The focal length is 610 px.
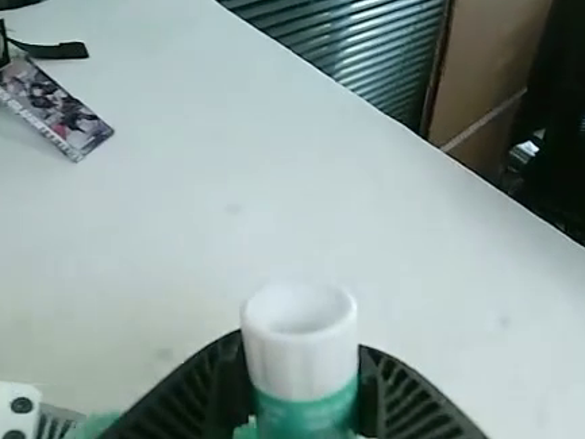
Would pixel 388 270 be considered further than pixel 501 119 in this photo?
No

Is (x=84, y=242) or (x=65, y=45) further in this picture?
(x=65, y=45)

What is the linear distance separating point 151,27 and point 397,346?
442mm

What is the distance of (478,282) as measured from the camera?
452 millimetres

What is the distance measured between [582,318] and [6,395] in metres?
0.399

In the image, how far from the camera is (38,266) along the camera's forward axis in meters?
0.421

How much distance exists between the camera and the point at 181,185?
0.495 meters

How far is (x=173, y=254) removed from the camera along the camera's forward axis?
0.441 meters

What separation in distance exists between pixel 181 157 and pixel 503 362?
30.2 cm

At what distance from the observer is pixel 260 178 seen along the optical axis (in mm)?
511

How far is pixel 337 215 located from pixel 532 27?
1.071 metres

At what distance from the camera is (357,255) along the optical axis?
18.07 inches

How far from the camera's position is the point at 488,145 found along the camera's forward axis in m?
1.498

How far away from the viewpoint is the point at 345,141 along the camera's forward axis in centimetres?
56.0

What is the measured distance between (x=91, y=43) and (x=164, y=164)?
0.648ft

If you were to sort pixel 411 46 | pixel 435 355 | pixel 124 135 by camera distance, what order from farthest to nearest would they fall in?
pixel 411 46
pixel 124 135
pixel 435 355

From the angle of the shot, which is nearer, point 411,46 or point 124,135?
point 124,135

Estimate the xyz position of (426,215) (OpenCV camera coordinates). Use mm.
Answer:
(111, -3, 499)

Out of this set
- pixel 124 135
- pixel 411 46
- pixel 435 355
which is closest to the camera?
pixel 435 355

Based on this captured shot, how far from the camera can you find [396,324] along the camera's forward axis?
415 mm

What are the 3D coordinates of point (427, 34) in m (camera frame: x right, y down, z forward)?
(0.283, -0.387, 1.289)

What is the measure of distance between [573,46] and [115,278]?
18.36 inches

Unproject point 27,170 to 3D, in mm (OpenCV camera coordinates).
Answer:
(-204, -37, 487)
